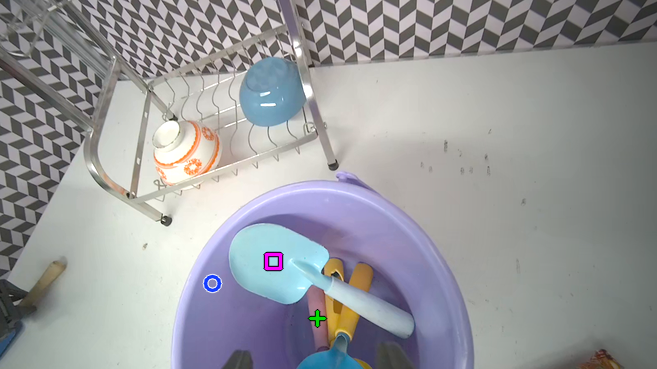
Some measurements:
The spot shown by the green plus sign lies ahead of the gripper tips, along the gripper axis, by 6.3 inches.
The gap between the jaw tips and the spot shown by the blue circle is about 6.4 inches.
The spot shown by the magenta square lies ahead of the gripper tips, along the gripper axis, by 5.7 inches.
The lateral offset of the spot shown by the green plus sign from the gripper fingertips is 0.8 inches right.
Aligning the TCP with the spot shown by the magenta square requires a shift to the left.
